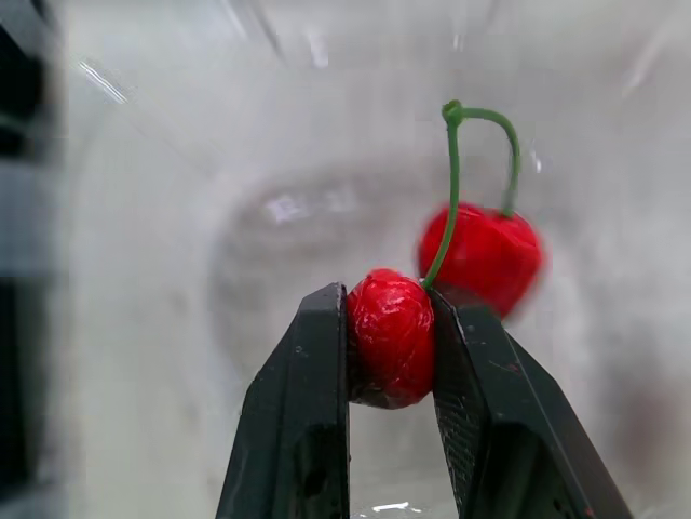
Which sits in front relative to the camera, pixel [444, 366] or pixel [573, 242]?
pixel [444, 366]

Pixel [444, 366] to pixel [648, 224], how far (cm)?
11.4 centimetres

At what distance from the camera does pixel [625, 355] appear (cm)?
14.0 centimetres

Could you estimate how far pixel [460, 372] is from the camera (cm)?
6.8 centimetres

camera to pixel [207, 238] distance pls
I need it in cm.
15.1 centimetres

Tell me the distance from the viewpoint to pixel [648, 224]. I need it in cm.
14.4 centimetres

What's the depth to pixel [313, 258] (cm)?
15.0 centimetres

